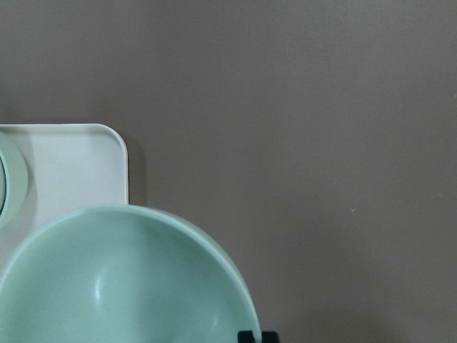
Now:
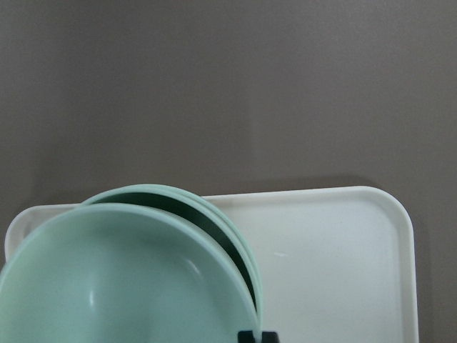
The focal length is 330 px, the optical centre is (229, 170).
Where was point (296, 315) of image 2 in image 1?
[65, 208]
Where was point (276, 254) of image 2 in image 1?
[55, 167]
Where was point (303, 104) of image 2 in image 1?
[75, 69]
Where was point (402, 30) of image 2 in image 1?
[135, 22]
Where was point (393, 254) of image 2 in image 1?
[122, 172]
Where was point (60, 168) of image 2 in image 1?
out of view
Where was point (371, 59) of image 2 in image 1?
[116, 41]
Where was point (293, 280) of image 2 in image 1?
[64, 185]
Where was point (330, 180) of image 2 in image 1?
[89, 120]
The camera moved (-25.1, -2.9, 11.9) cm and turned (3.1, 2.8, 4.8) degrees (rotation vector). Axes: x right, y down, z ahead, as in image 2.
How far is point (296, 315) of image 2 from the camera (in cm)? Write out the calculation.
Match in image 1: (65, 208)
Lens distortion: small
Corrected for the turn = (65, 208) rotated by (-3.1, -2.8, -4.8) degrees = (47, 242)
Disparity in x = 47 - 296 = -249 px
Pixels from centre = 47 - 229 = -182 px
Depth = (focal length * move right - pixels from centre * move ahead) / disparity = (330 * (-25.1) - (-182) * 11.9) / (-249) = (-8283 - (-2165.8)) / (-249) = -6117.2 / (-249) = 24.6 cm
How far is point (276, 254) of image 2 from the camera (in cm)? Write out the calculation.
Match in image 1: (55, 167)
Lens distortion: small
Corrected for the turn = (55, 167) rotated by (-3.1, -2.8, -4.8) degrees = (35, 201)
Disparity in x = 35 - 276 = -241 px
Pixels from centre = 35 - 229 = -194 px
Depth = (focal length * move right - pixels from centre * move ahead) / disparity = (330 * (-25.1) - (-194) * 11.9) / (-241) = (-8283 - (-2308.6)) / (-241) = -5974.4 / (-241) = 24.8 cm
